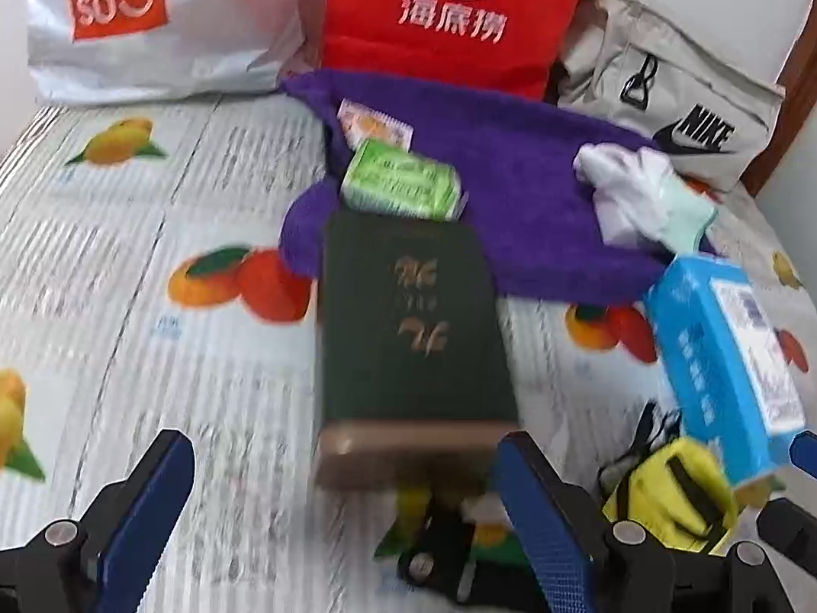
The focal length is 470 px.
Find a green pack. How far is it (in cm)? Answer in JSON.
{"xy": [403, 179], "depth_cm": 28.5}
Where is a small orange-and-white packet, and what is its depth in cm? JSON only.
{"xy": [375, 124], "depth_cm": 35.5}
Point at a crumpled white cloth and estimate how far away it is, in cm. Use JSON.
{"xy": [631, 188], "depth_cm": 29.2}
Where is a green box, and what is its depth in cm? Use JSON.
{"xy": [408, 333], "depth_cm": 18.4}
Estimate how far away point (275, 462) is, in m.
0.208
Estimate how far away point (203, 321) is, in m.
0.246
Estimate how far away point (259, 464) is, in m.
0.206
